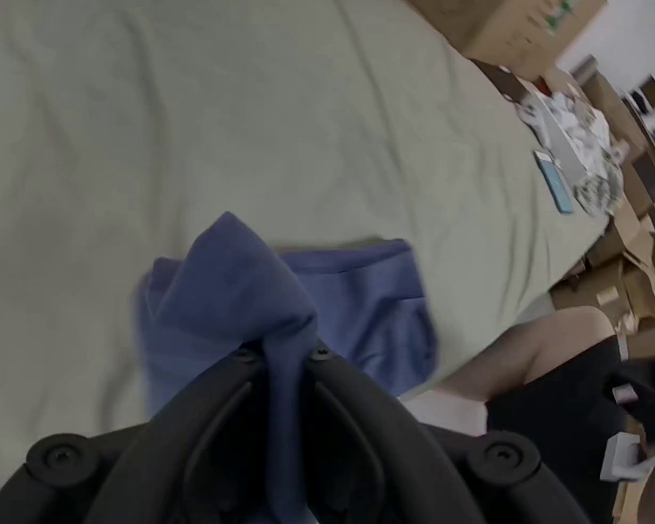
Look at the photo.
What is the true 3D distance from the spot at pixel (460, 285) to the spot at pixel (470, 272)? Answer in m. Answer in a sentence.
Going straight from the spot at pixel (460, 285) to the spot at pixel (470, 272) covers 0.029 m.
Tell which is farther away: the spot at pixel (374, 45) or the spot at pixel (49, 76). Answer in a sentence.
Between the spot at pixel (374, 45) and the spot at pixel (49, 76), the greater distance from the camera belongs to the spot at pixel (374, 45).
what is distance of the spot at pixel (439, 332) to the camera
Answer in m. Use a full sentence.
The camera's distance to the spot at pixel (439, 332) comes out to 0.328 m.
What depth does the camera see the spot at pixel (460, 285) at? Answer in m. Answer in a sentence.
The z-distance from the camera to the spot at pixel (460, 285) is 0.362 m.
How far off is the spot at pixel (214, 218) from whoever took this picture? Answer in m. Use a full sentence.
The camera's distance to the spot at pixel (214, 218) comes out to 0.272 m.
